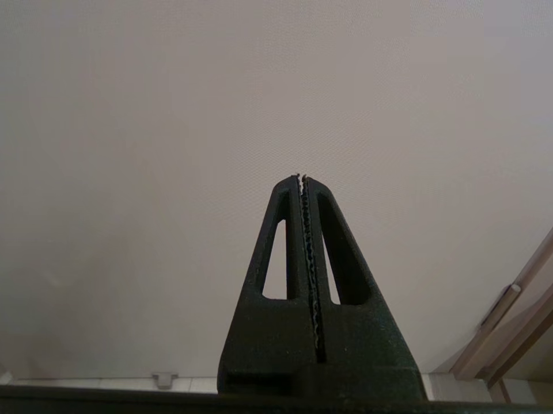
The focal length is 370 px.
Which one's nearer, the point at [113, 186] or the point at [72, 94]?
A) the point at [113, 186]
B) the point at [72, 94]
B
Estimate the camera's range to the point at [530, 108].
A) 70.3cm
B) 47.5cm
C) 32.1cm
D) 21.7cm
C
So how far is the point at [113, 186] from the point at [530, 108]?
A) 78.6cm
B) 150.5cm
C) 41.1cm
C
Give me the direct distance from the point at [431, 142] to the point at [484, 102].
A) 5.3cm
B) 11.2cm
A
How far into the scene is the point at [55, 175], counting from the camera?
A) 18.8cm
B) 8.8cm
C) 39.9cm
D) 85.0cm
C
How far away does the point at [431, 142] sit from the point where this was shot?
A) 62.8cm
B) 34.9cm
B
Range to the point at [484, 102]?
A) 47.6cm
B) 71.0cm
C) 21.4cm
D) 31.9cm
D
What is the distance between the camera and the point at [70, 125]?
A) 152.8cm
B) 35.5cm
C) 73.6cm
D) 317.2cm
B
